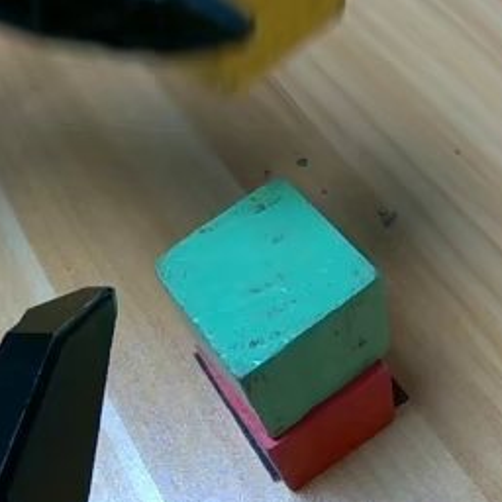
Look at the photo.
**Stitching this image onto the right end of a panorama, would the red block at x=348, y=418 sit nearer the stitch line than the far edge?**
no

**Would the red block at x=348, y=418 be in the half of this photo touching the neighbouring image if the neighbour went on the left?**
no

